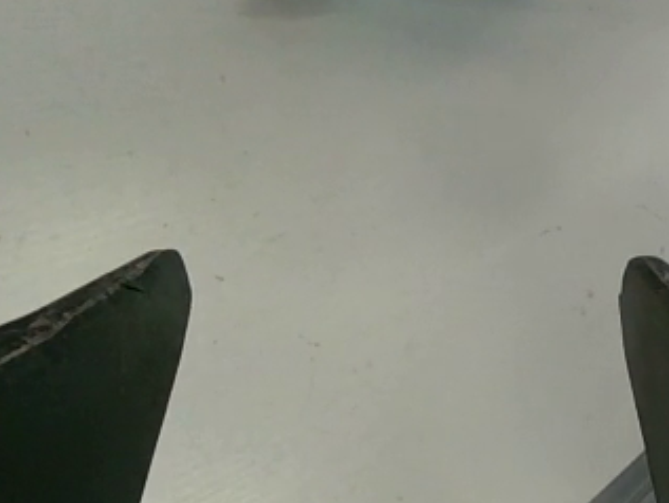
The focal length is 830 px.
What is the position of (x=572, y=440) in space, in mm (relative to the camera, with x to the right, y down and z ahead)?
(144, 114, 498)

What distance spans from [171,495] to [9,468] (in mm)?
269

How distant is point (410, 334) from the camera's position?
0.444m

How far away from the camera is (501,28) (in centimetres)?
54.8

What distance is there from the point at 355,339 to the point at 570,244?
0.631 ft

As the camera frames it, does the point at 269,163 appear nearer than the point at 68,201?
No

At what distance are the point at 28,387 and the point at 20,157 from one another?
0.268 meters

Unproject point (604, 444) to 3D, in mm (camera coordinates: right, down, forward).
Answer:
(169, 121, 514)

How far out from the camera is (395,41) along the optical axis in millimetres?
487

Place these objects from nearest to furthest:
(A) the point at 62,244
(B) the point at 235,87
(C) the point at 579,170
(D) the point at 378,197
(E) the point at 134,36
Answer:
(A) the point at 62,244 < (E) the point at 134,36 < (B) the point at 235,87 < (D) the point at 378,197 < (C) the point at 579,170

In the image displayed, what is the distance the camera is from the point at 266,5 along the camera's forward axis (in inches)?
17.17

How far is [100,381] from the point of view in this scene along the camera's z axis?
0.395ft

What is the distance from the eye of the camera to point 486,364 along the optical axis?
470 mm

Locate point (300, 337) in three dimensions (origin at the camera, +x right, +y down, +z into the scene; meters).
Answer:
(-0.015, 0.040, 0.405)

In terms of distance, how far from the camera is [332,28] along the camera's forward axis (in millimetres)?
460

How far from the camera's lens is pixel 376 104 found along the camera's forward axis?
46.6cm

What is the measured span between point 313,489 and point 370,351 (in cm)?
7.3

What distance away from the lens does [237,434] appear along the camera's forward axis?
37.5cm

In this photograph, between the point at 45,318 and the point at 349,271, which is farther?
the point at 349,271

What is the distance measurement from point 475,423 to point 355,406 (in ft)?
0.266

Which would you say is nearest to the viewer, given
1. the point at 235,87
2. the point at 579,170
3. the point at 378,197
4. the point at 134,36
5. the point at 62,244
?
the point at 62,244

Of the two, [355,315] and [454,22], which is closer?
[355,315]

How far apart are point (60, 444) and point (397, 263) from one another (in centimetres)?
34.8
